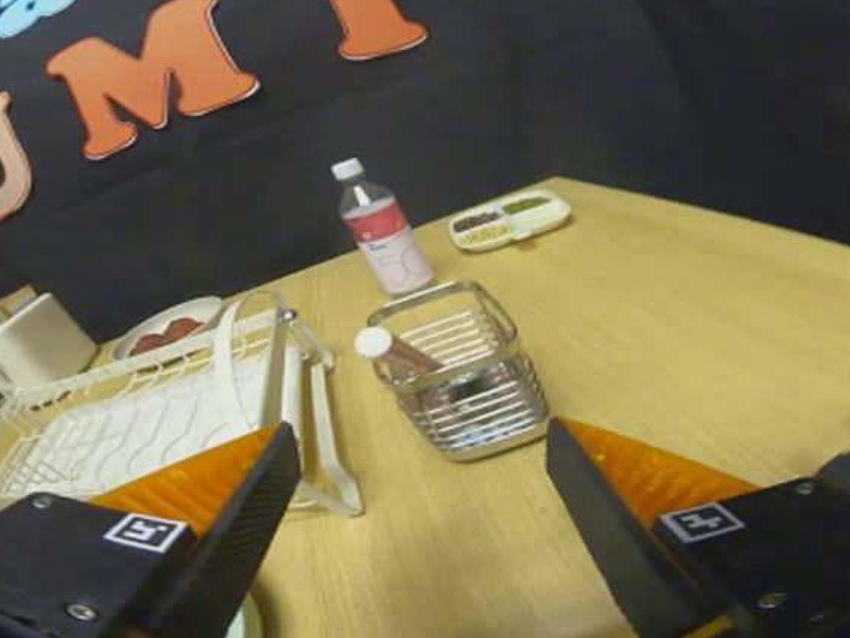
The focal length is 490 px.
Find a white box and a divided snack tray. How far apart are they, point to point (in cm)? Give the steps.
White box: at (29, 340), depth ≈ 57.8 cm
Divided snack tray: at (512, 217), depth ≈ 61.2 cm
Offset across the image ≈ 72.9 cm
Depth offset = 61.2 − 57.8 = 3.4 cm
Straight-line distance = √(offset across the image² + depth offset²) = √(72.9² + 3.4²) = 73.0 cm
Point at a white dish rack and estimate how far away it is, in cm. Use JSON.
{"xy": [103, 431], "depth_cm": 43.8}
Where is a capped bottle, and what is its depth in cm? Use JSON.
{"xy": [382, 227], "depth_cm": 50.3}
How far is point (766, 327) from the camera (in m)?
0.25
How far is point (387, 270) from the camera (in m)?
0.53
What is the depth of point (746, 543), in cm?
5.7
